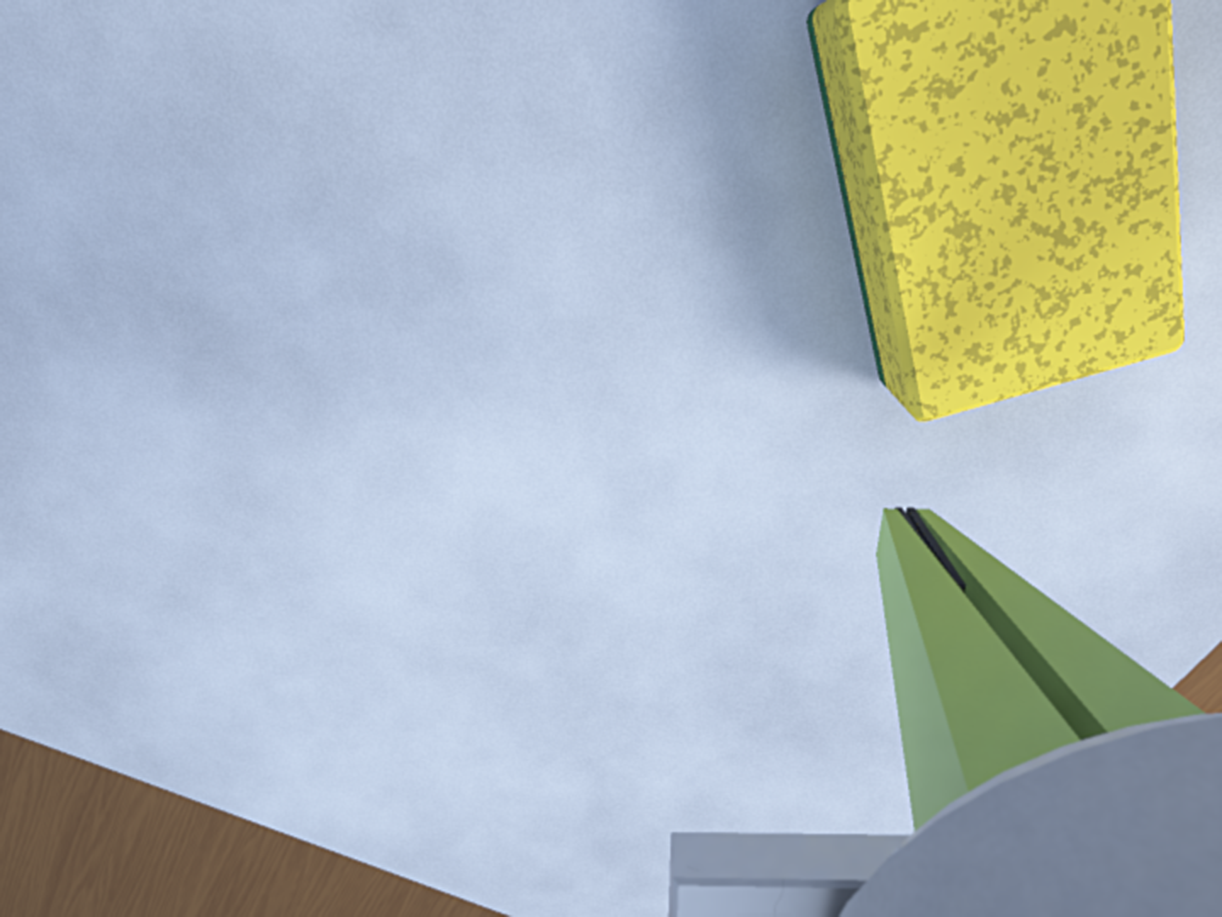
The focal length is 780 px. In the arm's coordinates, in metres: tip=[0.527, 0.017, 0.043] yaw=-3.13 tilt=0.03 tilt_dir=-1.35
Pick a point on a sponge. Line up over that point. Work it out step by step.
Sponge: pixel (1005, 189)
Where the gripper would land: (824, 408)
Gap right in the picture: about 0.025 m
Gap up in the picture: about 0.060 m
Picture right, in the arm's axes = (cos(yaw), sin(yaw)) = (cos(-3.13), sin(-3.13)) = (-1.000, -0.012)
Picture up, in the arm's axes = (-sin(yaw), cos(yaw)) = (0.012, -1.000)
Move = gap right * picture right + gap up * picture up = 0.025 * (-1.000, -0.012) + 0.060 * (0.012, -1.000) = (-0.024, -0.060) m
New position = tip + move = (0.527, 0.017) + (-0.024, -0.060) = (0.503, -0.043) m
Distance to move = sqrt((-0.024)^2 + (-0.060)^2) = 0.065 m
Lined up already (within 0.02 m)? 0.065 >= 0.02, so no
